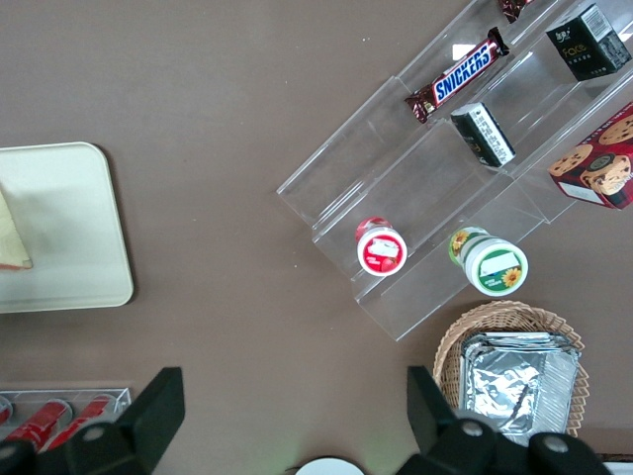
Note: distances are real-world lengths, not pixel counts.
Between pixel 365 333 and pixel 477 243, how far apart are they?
1.003 ft

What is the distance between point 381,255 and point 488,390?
0.337 meters

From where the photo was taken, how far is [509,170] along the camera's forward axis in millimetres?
491

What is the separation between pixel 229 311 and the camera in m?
0.629

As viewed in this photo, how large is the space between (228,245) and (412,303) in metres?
0.286

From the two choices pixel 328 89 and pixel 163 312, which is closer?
pixel 328 89

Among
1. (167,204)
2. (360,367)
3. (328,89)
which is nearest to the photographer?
(328,89)

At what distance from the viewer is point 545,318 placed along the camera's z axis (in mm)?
580

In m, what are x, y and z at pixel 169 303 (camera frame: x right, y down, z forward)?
(-0.245, 0.110, 0.629)

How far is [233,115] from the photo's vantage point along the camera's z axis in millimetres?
555

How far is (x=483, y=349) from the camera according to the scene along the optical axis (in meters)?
0.573

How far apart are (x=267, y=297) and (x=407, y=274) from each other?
22.2 cm

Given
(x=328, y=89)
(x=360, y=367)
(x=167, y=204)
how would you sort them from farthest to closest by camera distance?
(x=360, y=367) > (x=167, y=204) > (x=328, y=89)

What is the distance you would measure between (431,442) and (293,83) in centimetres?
51.3

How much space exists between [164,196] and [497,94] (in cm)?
49.3

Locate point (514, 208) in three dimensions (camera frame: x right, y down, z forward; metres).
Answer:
(0.233, -0.032, 0.478)

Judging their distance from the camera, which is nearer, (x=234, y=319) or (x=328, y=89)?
(x=328, y=89)

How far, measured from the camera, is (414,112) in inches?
20.28

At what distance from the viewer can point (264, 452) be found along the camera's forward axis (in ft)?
2.265

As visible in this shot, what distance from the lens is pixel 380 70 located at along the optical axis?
1.753 feet

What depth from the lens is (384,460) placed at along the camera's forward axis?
69.3 centimetres

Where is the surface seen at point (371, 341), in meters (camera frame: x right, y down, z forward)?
(0.079, 0.173, 0.633)
